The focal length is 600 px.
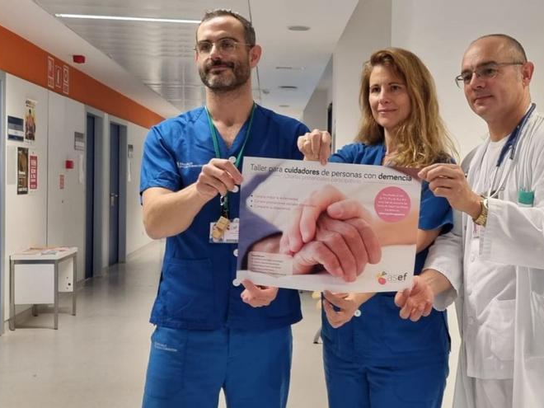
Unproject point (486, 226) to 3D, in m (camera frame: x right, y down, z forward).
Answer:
(0.53, 0.05, 1.47)

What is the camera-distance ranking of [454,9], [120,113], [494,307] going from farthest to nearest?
[120,113] → [454,9] → [494,307]

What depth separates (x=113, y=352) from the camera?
16.1ft

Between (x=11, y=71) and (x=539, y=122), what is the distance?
542cm

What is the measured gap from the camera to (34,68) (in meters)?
6.46

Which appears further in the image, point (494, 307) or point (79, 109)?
point (79, 109)

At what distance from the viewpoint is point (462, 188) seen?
4.62 ft

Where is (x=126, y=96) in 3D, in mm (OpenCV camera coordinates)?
(-2582, -1918, 10759)

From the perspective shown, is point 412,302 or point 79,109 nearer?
point 412,302

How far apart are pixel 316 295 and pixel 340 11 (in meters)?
4.00

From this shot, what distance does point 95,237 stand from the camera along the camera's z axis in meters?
8.93

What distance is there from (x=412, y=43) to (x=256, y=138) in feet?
5.46

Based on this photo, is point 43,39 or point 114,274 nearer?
point 43,39

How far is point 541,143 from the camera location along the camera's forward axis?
1.61m

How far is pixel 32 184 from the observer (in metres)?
6.27

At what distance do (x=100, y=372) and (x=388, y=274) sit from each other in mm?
3476

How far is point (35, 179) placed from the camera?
20.8 ft

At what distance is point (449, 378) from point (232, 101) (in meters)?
2.03

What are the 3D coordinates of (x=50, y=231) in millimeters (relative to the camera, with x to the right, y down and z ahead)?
(-2488, 306, 6834)

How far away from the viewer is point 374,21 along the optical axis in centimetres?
597

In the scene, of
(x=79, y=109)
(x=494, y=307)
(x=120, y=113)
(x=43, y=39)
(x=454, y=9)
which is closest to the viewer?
(x=494, y=307)

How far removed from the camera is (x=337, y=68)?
6.17 m

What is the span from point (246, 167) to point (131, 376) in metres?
3.31
